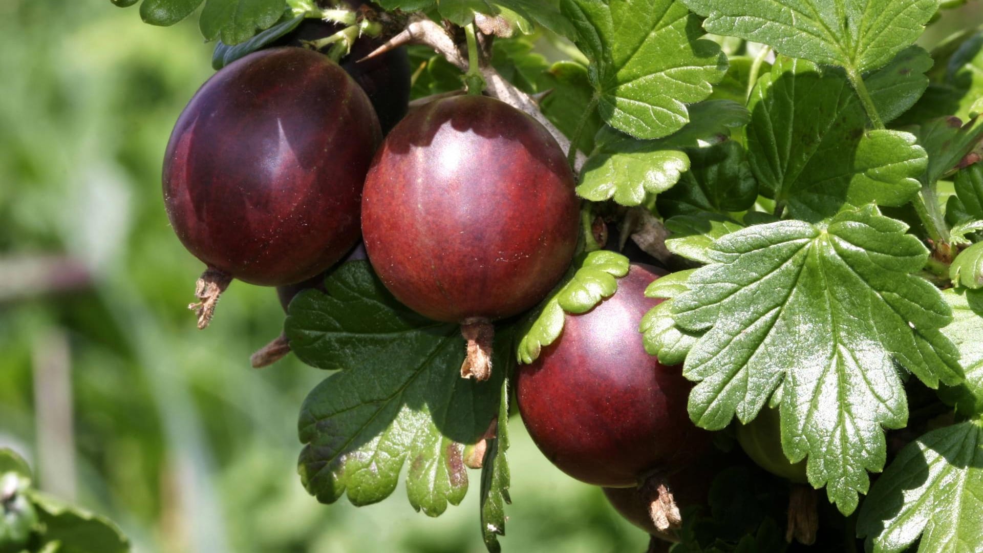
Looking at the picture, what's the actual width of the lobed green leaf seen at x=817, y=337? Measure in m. 0.023 m.
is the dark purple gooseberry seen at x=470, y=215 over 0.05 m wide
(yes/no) No.
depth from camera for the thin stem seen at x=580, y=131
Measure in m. 0.130 m.
